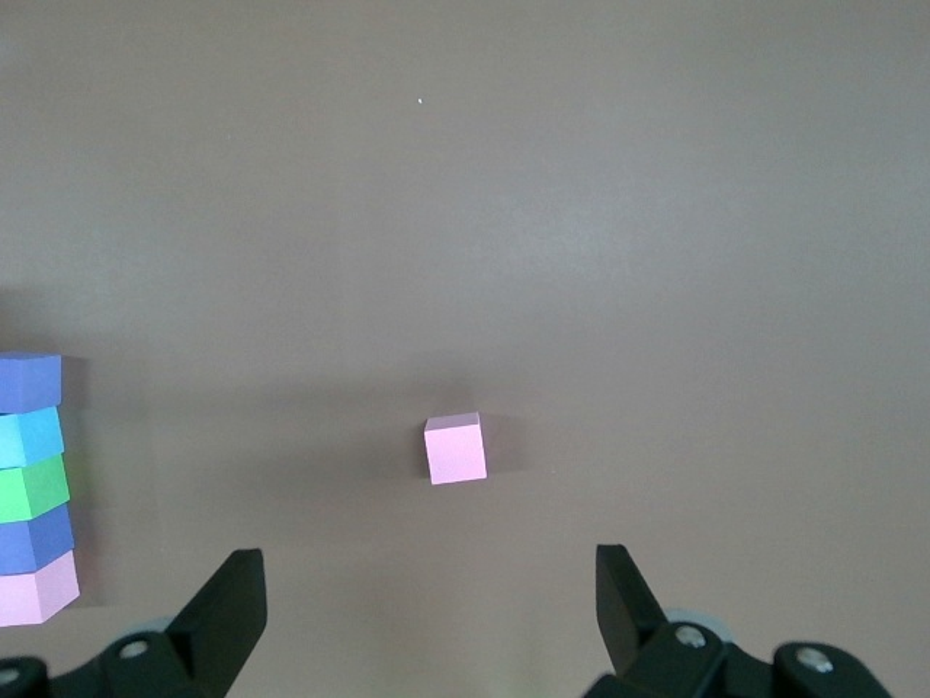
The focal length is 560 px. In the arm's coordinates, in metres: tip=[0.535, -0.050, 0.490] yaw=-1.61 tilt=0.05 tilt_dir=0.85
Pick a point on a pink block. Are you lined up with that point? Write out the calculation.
Pink block: pixel (454, 436)
Spot straight below the gripper: (472, 366)
Error right in the picture ~ -0.018 m
Error up in the picture ~ -0.070 m
Picture right, in the arm's axes = (cos(yaw), sin(yaw)) = (cos(-1.61), sin(-1.61)) = (-0.039, -0.999)
Picture up, in the arm's axes = (-sin(yaw), cos(yaw)) = (0.999, -0.039)
Move = error right * picture right + error up * picture up = -0.018 * (-0.039, -0.999) + (-0.070) * (0.999, -0.039) = (-0.069, 0.021) m
Target = tip + move = (0.535, -0.050) + (-0.069, 0.021) = (0.466, -0.029) m
Distance to move = sqrt((-0.069)**2 + 0.021**2) = 0.072 m
Lined up (within 0.02 m)? 0.072 >= 0.02, so no
